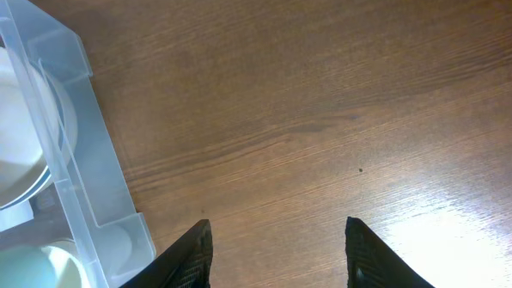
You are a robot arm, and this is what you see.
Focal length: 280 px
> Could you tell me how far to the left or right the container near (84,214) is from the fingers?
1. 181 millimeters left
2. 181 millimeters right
1
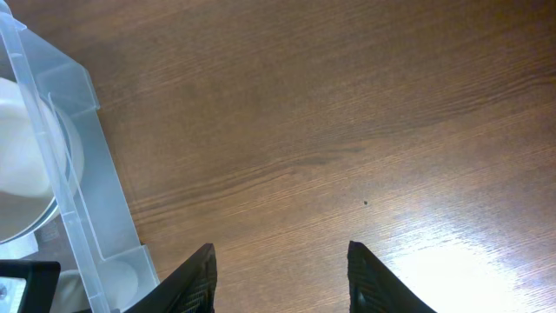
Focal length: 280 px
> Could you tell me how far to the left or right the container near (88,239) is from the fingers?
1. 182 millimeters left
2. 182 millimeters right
1
